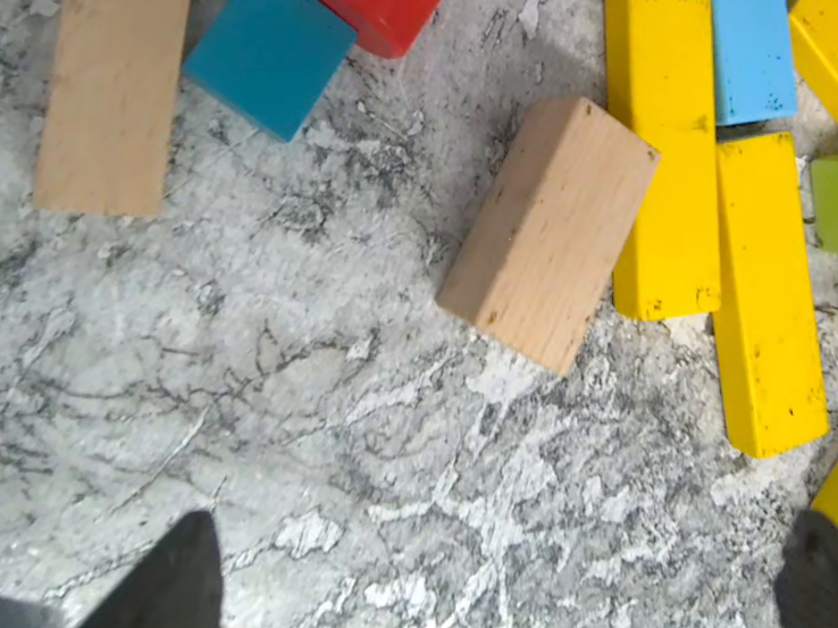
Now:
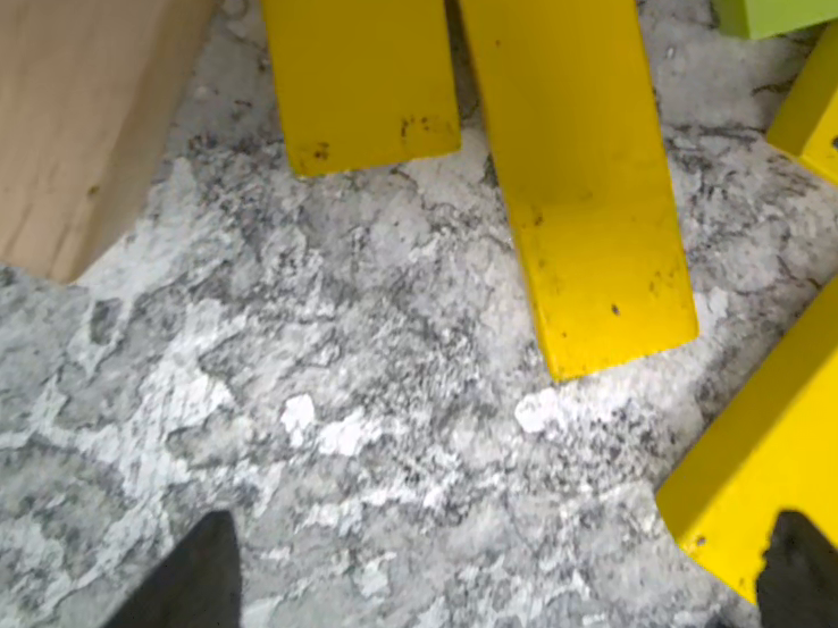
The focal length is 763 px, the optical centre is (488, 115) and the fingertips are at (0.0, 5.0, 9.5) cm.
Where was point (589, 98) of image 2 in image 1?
[784, 282]
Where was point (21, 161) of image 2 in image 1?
[557, 298]
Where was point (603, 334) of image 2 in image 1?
[784, 428]
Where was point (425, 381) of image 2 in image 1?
[664, 468]
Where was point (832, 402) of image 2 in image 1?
out of view
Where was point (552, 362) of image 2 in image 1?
[757, 447]
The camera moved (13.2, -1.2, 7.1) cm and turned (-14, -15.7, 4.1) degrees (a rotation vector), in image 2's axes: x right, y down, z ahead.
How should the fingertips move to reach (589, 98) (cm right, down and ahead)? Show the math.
Match in image 1: (784, 282)
Lens distortion: small
With the camera's turn undone = (784, 282) rotated by (14, 15.7, -4.1) degrees = (1058, 71)
Disparity in x = 1058 - 589 = 469 px
Pixels from centre = 1058 - 488 = 570 px
Depth = (focal length × move right - pixels from centre × move ahead) / disparity = (763 × 13.2 - 570 × 7.1) / 469 = (10071.6 - 4047) / 469 = 6024.6 / 469 = 12.8 cm
Right of the camera = (x - centre x) × depth / focal length = (589 - 488) × 12.8 / 763 = 1.7 cm
Down from the camera = (y - centre y) × depth / focal length = (98 - 115) × 12.8 / 763 = -0.3 cm
From the fingertips = (right, down, depth) - fingertips = (1.7, -0.3, 12.8) - (0.0, 5.0, 9.5) = (1.7, -5.3, 3.3) cm
Would closing now pinch that exact spot? no
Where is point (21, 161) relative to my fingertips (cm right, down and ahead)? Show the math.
Match in image 1: (557, 298)
Lens distortion: small
With the camera's turn undone = (557, 298) rotated by (14, 15.7, -4.1) degrees = (782, 100)
Disparity in x = 782 - 21 = 761 px
Pixels from centre = 782 - 488 = 294 px
Depth = (focal length × move right - pixels from centre × move ahead) / disparity = (763 × 13.2 - 294 × 7.1) / 761 = (10071.6 - 2087.4) / 761 = 7984.2 / 761 = 10.5 cm
Right of the camera = (x - centre x) × depth / focal length = (21 - 488) × 10.5 / 763 = -6.4 cm
Down from the camera = (y - centre y) × depth / focal length = (161 - 115) × 10.5 / 763 = 0.6 cm
From the fingertips = (right, down, depth) - fingertips = (-6.4, 0.6, 10.5) - (0.0, 5.0, 9.5) = (-6.4, -4.4, 1.0) cm
Would closing now pinch that exact spot? no
